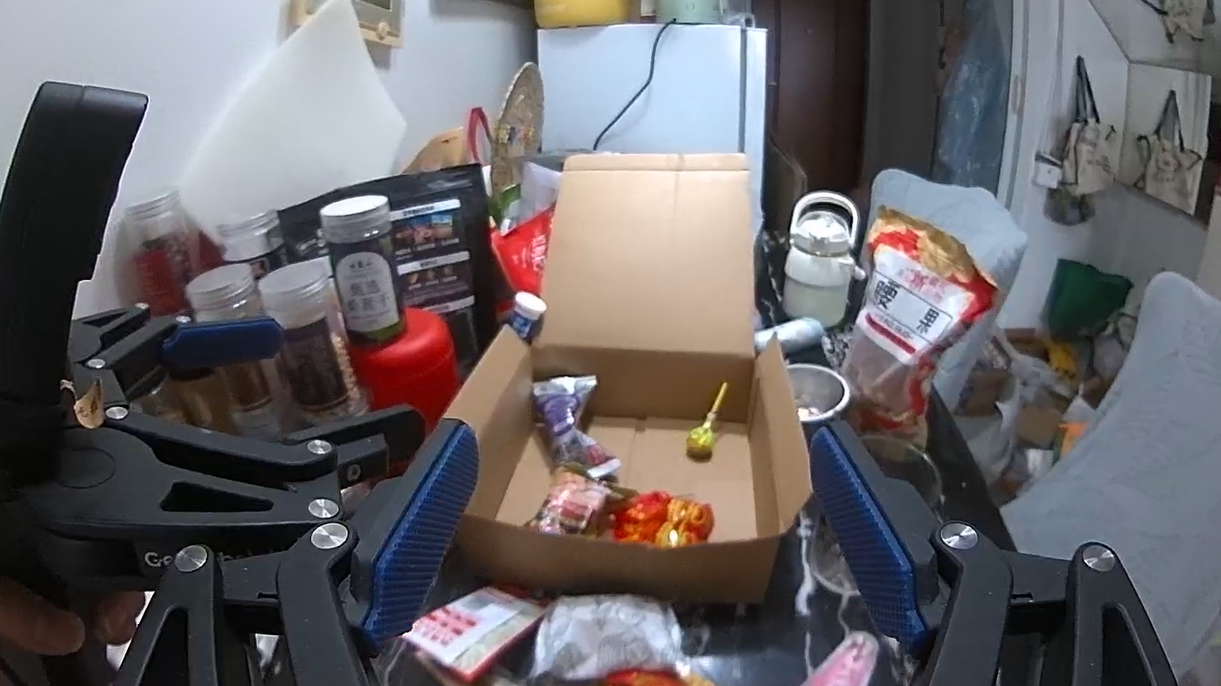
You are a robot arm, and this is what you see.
Of the kettle at pixel [821, 269] and the white fridge at pixel [706, 98], the one farther from the camera is the white fridge.
From the image, the width of the kettle at pixel [821, 269] is estimated at 10 cm.
